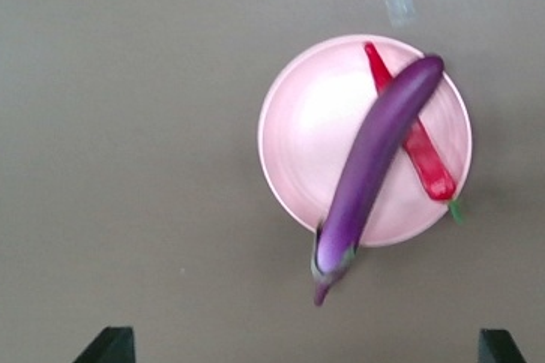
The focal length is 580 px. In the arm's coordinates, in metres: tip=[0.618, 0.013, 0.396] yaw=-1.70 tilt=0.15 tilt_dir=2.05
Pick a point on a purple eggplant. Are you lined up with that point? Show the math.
Purple eggplant: at (382, 131)
Spot straight below the gripper: (384, 123)
Error right in the picture ≈ -0.002 m
Error up in the picture ≈ -0.007 m
Picture right, in the arm's axes = (cos(yaw), sin(yaw)) = (cos(-1.70), sin(-1.70)) = (-0.129, -0.992)
Picture up, in the arm's axes = (-sin(yaw), cos(yaw)) = (0.992, -0.129)
Move = error right × picture right + error up × picture up = -0.002 × (-0.129, -0.992) + (-0.007) × (0.992, -0.129) = (-0.007, 0.003) m
Target = tip + move = (0.618, 0.013) + (-0.007, 0.003) = (0.611, 0.016) m
Distance to move = √((-0.007)² + 0.003²) = 0.008 m
Lined up (within 0.02 m)? 0.008 < 0.02, so yes
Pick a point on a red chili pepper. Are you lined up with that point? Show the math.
Red chili pepper: at (439, 183)
Spot straight below the gripper: (384, 123)
Error right in the picture ≈ 0.048 m
Error up in the picture ≈ -0.058 m
Picture right, in the arm's axes = (cos(yaw), sin(yaw)) = (cos(-1.70), sin(-1.70)) = (-0.129, -0.992)
Picture up, in the arm's axes = (-sin(yaw), cos(yaw)) = (0.992, -0.129)
Move = error right × picture right + error up × picture up = 0.048 × (-0.129, -0.992) + (-0.058) × (0.992, -0.129) = (-0.064, -0.040) m
Target = tip + move = (0.618, 0.013) + (-0.064, -0.040) = (0.554, -0.027) m
Distance to move = √((-0.064)² + (-0.040)²) = 0.075 m
Lined up (within 0.02 m)? 0.075 ≥ 0.02, so no
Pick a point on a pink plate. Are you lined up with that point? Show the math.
Pink plate: at (319, 99)
Spot straight below the gripper: (384, 123)
Error right in the picture ≈ -0.065 m
Error up in the picture ≈ 0.014 m
Picture right, in the arm's axes = (cos(yaw), sin(yaw)) = (cos(-1.70), sin(-1.70)) = (-0.129, -0.992)
Picture up, in the arm's axes = (-sin(yaw), cos(yaw)) = (0.992, -0.129)
Move = error right × picture right + error up × picture up = -0.065 × (-0.129, -0.992) + 0.014 × (0.992, -0.129) = (0.022, 0.063) m
Target = tip + move = (0.618, 0.013) + (0.022, 0.063) = (0.640, 0.076) m
Distance to move = √(0.022² + 0.063²) = 0.067 m
Lined up (within 0.02 m)? 0.067 ≥ 0.02, so no
